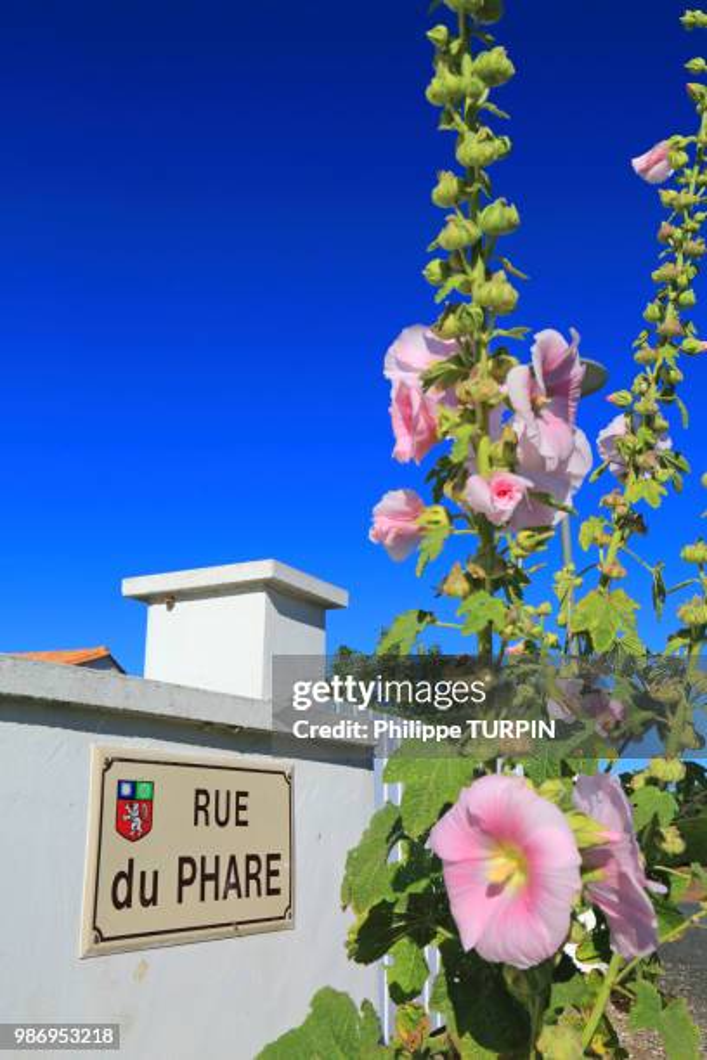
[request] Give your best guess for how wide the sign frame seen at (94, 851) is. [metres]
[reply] 0.375 metres or so.
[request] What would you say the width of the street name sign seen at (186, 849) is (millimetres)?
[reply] It's about 370 millimetres across.
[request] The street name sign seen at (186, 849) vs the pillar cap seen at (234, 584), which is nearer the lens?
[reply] The nearer one is the street name sign.
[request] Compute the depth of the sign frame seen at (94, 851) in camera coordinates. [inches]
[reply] 92.3 inches, roughly.
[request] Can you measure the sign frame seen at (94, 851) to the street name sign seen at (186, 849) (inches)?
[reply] Estimated: 8.3 inches.
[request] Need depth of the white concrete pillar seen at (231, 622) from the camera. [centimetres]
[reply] Around 298.4 centimetres.
